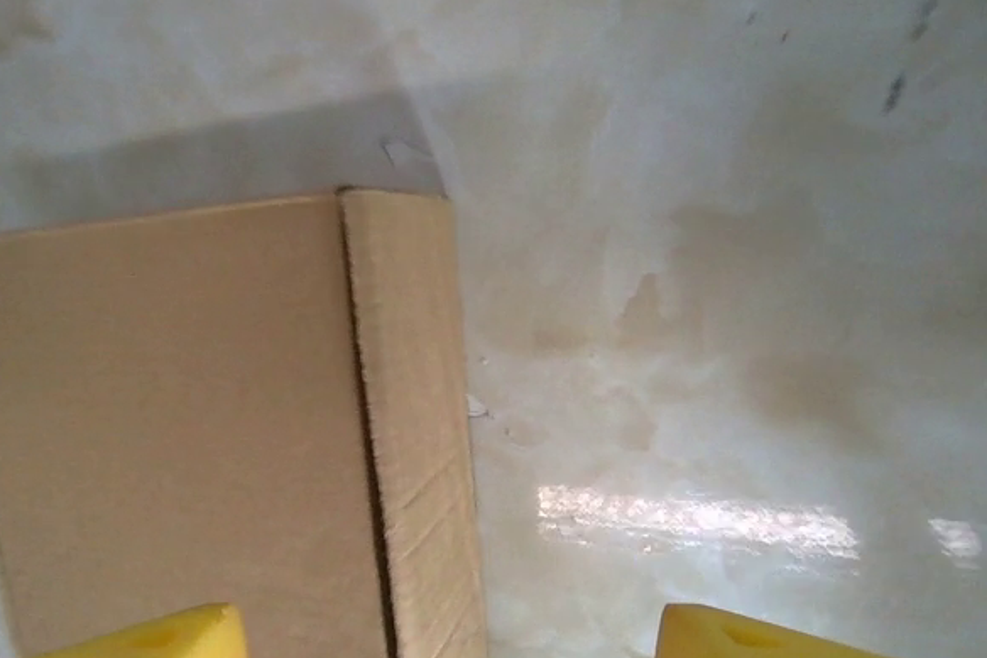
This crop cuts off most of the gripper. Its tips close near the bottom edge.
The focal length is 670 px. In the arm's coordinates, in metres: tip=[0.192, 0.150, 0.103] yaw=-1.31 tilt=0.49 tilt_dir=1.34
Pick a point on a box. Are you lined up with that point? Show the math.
Box: pixel (213, 400)
Going straight down, the gripper lands at: (599, 446)
Error right in the picture ≈ -0.081 m
Error up in the picture ≈ 0.017 m
Picture right, in the arm's axes = (cos(yaw), sin(yaw)) = (cos(-1.31), sin(-1.31)) = (0.258, -0.966)
Picture up, in the arm's axes = (-sin(yaw), cos(yaw)) = (0.966, 0.258)
Move = error right × picture right + error up × picture up = -0.081 × (0.258, -0.966) + 0.017 × (0.966, 0.258) = (-0.004, 0.083) m
Goal = tip + move = (0.192, 0.150) + (-0.004, 0.083) = (0.188, 0.233) m
Distance to move = √((-0.004)² + 0.083²) = 0.083 m
Lined up (within 0.02 m)? 0.083 ≥ 0.02, so no
